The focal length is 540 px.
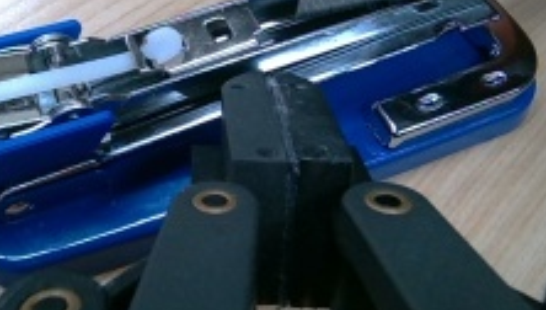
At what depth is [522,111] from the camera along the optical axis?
131mm

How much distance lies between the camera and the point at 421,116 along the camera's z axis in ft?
0.388

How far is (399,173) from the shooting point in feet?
0.419

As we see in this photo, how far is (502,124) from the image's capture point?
0.130 metres

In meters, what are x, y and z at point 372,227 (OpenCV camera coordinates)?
(0.012, 0.009, 0.067)

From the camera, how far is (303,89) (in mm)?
89

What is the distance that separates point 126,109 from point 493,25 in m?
0.090

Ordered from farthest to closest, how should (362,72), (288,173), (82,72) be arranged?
(362,72)
(82,72)
(288,173)

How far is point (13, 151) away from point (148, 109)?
2.6 cm

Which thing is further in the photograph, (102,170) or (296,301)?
(102,170)

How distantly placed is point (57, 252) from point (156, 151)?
27 millimetres

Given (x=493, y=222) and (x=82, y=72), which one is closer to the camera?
(x=82, y=72)

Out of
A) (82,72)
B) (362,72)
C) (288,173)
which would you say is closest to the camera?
(288,173)

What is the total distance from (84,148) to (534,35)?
12.9 cm

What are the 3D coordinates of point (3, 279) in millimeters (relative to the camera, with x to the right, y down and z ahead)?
(-51, 24, 99)

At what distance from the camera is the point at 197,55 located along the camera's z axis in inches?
3.88

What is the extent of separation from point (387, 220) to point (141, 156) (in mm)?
54

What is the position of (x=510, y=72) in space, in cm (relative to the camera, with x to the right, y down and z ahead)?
(5.4, -1.9, 12.7)

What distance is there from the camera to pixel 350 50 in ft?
0.371

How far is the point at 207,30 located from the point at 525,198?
0.083m

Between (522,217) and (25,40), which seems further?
(522,217)

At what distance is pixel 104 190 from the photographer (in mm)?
105

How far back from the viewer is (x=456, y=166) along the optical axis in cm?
13.2
